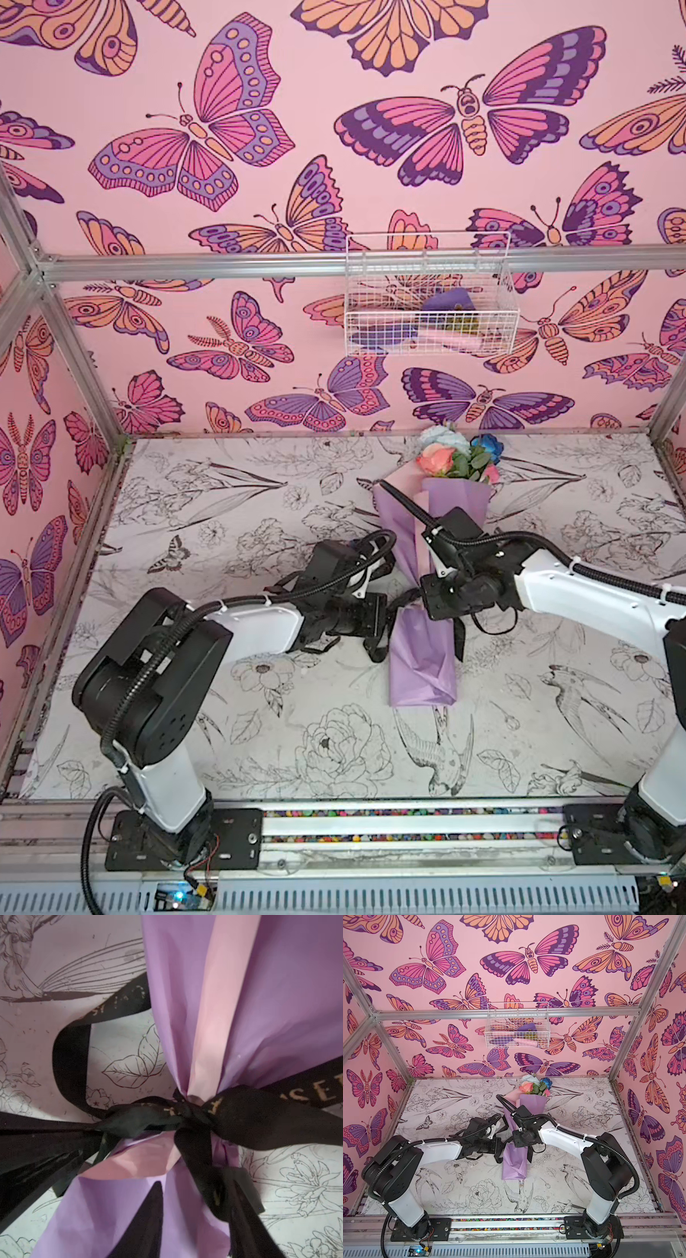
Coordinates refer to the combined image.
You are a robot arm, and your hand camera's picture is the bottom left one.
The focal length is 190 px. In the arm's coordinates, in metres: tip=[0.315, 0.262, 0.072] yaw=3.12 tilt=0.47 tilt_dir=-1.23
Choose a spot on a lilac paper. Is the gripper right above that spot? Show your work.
Lilac paper: at (180, 1226)
Where the gripper would land: (193, 1185)
Error right in the picture ≈ -0.005 m
Error up in the picture ≈ -0.014 m
Picture right, in the arm's axes = (cos(yaw), sin(yaw)) = (cos(3.12), sin(3.12)) = (-1.000, 0.022)
Picture up, in the arm's axes = (-sin(yaw), cos(yaw)) = (-0.022, -1.000)
Move = error right × picture right + error up × picture up = -0.005 × (-1.000, 0.022) + (-0.014) × (-0.022, -1.000) = (0.005, 0.014) m
New position = tip + move = (0.315, 0.262) + (0.005, 0.014) = (0.320, 0.276) m
Distance to move = √(0.005² + 0.014²) = 0.015 m
Lined up (within 0.02 m)? 0.015 < 0.02, so yes
